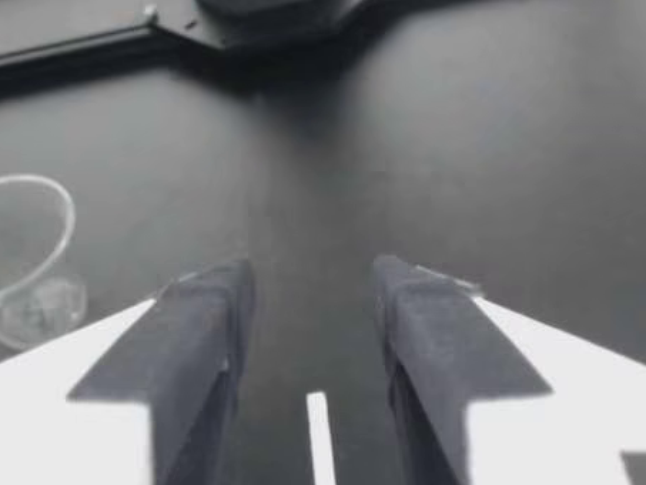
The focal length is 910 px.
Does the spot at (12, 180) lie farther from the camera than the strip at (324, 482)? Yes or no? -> Yes
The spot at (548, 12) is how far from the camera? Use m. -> Estimated at 0.628 metres.
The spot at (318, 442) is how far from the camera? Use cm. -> Roughly 45.2 centimetres.
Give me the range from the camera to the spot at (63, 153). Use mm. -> Approximately 621 millimetres.
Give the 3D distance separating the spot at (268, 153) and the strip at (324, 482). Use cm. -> About 23.1 centimetres, straight-line.
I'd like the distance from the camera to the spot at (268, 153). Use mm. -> Roughly 587 millimetres.
